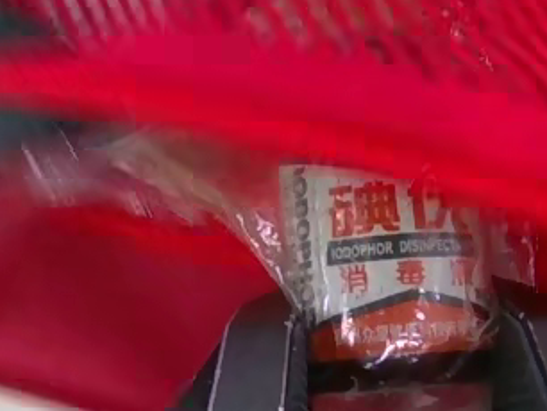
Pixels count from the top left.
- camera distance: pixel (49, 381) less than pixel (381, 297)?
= no
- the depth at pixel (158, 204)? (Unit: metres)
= 0.11
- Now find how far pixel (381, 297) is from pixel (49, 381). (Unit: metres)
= 0.08
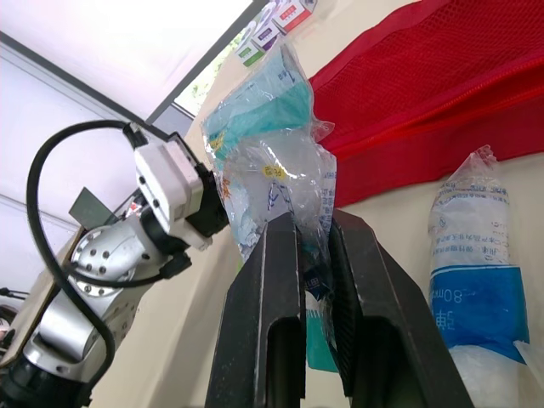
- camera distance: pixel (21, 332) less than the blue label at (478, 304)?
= no
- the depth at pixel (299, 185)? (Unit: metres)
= 0.09
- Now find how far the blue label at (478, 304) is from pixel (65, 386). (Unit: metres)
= 0.28
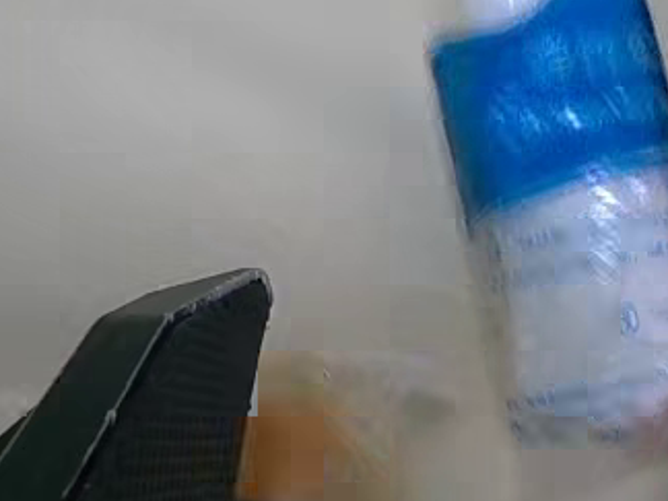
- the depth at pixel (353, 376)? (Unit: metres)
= 0.14
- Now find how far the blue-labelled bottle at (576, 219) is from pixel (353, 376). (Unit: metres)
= 0.05
